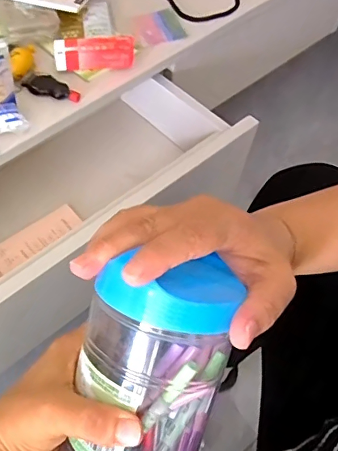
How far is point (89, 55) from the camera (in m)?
0.629
